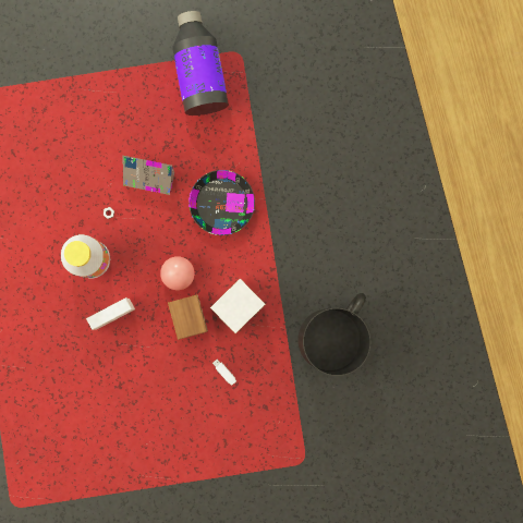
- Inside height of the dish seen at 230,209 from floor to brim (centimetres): 1.3 cm
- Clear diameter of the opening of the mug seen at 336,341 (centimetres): 7.9 cm
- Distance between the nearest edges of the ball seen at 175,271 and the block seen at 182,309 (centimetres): 1.2 cm
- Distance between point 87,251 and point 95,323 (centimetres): 10.8 cm
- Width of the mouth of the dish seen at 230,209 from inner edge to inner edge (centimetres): 8.2 cm
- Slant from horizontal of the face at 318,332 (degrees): 0°
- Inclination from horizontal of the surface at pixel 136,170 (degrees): 61°
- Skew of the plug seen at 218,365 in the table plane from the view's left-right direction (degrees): 48°
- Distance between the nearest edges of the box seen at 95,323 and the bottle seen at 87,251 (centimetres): 4.3 cm
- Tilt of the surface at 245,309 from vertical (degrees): 90°
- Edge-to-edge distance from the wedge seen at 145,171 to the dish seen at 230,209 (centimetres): 2.7 cm
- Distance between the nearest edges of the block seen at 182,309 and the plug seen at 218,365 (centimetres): 3.7 cm
